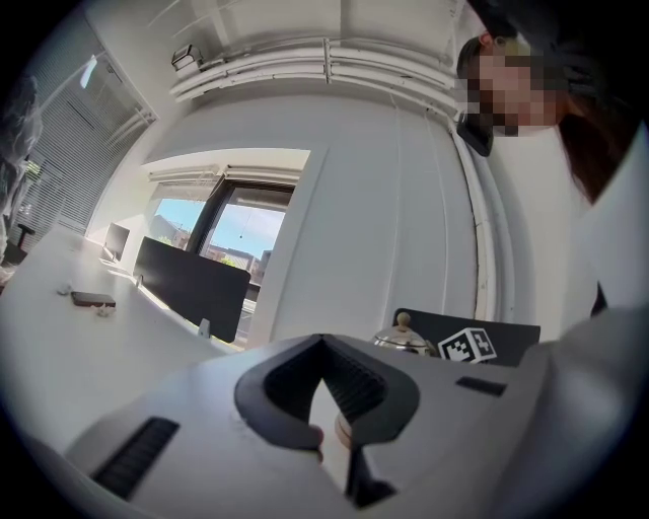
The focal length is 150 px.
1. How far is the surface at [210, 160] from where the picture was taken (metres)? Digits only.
0.945
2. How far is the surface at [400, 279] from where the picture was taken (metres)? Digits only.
0.633
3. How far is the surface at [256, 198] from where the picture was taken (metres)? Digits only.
1.048
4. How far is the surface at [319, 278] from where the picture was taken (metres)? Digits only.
0.642
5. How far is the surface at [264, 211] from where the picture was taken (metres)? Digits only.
1.015
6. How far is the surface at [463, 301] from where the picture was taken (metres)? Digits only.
0.597
